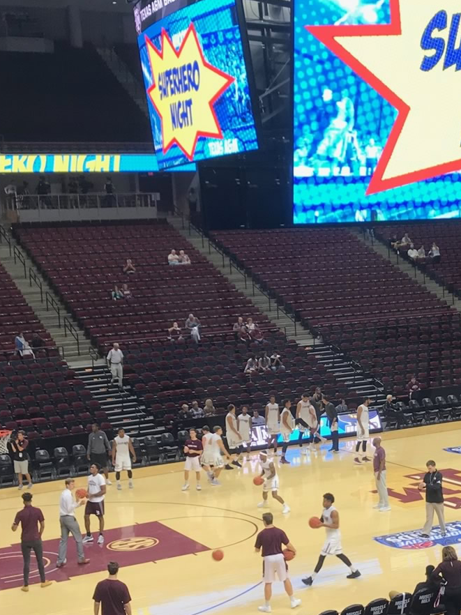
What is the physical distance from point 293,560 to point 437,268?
22.1m

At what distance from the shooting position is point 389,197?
12851mm

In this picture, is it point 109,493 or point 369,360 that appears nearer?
point 109,493

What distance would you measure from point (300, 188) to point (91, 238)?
23.1m

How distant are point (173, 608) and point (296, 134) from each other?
6596 millimetres

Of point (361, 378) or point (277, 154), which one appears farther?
point (361, 378)

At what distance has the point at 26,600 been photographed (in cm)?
1499

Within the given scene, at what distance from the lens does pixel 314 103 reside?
12.4 metres

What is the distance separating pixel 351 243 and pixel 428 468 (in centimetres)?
2052

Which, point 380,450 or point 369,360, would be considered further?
point 369,360

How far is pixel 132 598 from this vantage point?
1443cm

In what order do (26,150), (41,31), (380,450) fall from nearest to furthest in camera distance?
(380,450)
(26,150)
(41,31)

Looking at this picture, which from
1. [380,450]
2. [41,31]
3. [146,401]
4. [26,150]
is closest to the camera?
[380,450]

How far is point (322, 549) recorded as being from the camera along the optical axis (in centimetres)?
1540

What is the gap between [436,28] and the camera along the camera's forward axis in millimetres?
12683

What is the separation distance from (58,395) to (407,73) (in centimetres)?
1560

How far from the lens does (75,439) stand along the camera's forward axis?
2449cm

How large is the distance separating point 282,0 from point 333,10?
2.63 ft

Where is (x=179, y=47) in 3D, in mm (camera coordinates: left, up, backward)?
(791, 4181, -16762)

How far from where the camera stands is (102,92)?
39702mm

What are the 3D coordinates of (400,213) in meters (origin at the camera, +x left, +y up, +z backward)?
(-2.18, 1.21, -12.92)

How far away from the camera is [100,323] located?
97.9ft

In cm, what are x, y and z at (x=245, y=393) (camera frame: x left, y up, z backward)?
(-41, -231, -2735)
